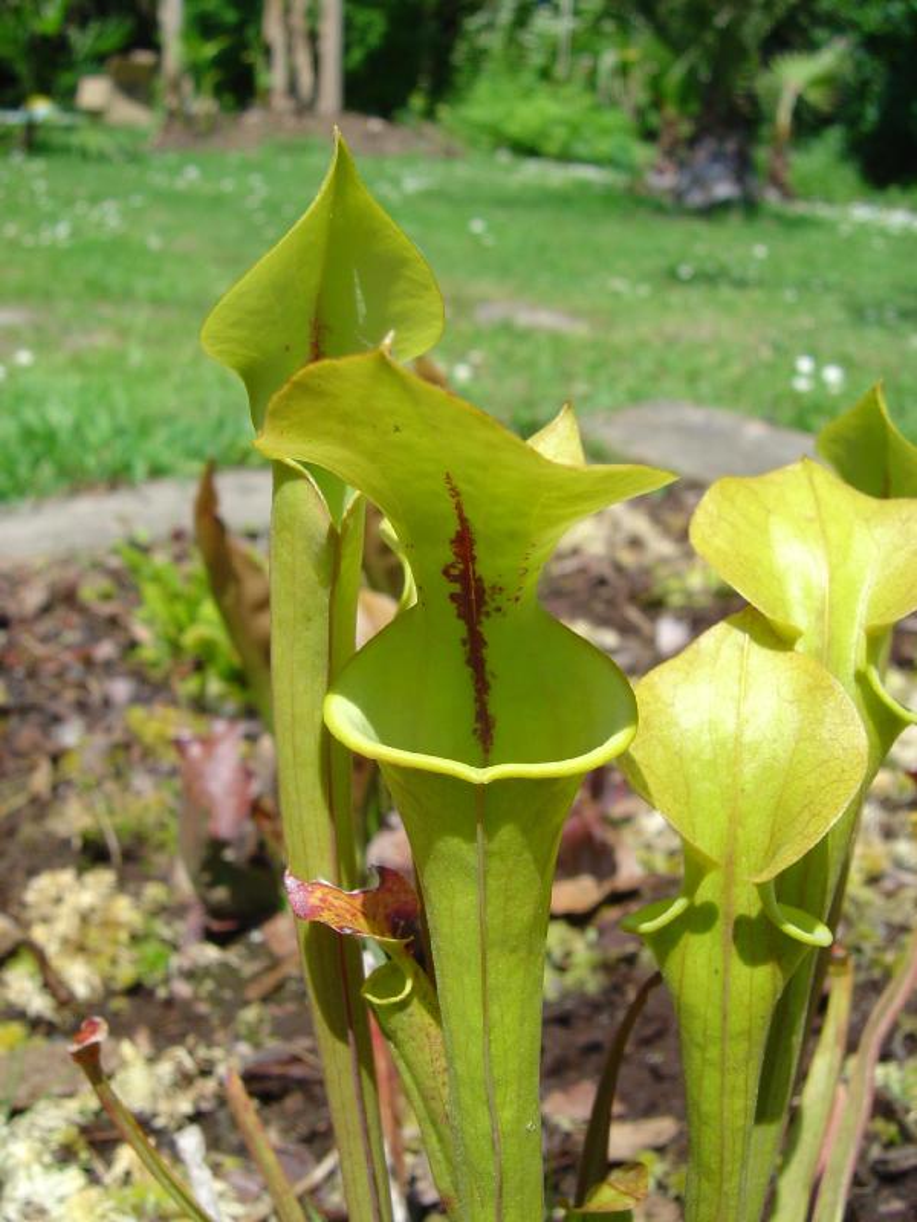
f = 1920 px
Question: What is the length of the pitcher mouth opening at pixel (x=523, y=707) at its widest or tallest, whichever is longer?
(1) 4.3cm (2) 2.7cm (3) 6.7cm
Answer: (3) 6.7cm

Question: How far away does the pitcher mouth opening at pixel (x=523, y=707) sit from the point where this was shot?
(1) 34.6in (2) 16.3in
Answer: (2) 16.3in

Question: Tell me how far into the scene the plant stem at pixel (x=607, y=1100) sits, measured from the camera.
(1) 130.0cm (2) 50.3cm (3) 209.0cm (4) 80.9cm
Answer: (2) 50.3cm

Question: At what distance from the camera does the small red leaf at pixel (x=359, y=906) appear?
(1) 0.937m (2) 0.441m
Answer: (2) 0.441m

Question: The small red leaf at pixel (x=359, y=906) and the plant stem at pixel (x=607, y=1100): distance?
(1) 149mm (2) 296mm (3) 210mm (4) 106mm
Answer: (4) 106mm

